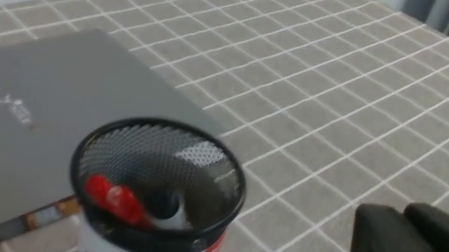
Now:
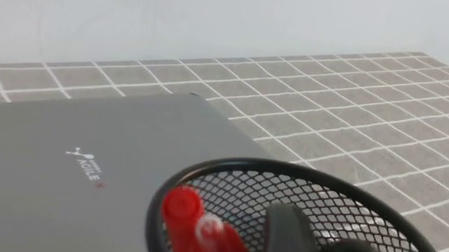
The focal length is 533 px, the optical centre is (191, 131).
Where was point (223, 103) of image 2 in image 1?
[124, 35]
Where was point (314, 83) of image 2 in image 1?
[203, 2]
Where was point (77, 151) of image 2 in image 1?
[7, 99]
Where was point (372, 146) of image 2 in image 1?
[247, 61]
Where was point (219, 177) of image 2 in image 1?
[113, 133]
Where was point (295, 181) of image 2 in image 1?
[164, 129]
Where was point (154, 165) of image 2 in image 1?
[72, 103]
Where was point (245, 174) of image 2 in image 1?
[130, 129]
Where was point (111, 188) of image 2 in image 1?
[40, 128]
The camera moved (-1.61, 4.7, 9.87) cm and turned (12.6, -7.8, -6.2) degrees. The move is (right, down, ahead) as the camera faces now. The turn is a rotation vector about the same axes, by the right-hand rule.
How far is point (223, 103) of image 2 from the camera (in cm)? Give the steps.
In image 1: (124, 35)
Lens distortion: small
Corrected for the turn = (124, 35) rotated by (-12.6, 7.8, 6.2) degrees = (202, 151)
Parallax in y = 151 - 103 = 48 px
Pixels from centre = 151 - 131 = 20 px
Depth = (focal length · move down - pixels from centre · move ahead) / parallax = (533 · 4.7 - 20 · 9.87) / 48 = (2505.1 - 197.4) / 48 = 2307.7 / 48 = 48.1 cm
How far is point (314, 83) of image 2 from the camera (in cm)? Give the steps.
In image 1: (203, 2)
Lens distortion: small
Corrected for the turn = (203, 2) rotated by (-12.6, 7.8, 6.2) degrees = (283, 127)
Parallax in y = 127 - 83 = 44 px
Pixels from centre = 127 - 131 = -4 px
Depth = (focal length · move down - pixels from centre · move ahead) / parallax = (533 · 4.7 - (-4) · 9.87) / 44 = (2505.1 - (-39.48)) / 44 = 2544.58 / 44 = 57.8 cm
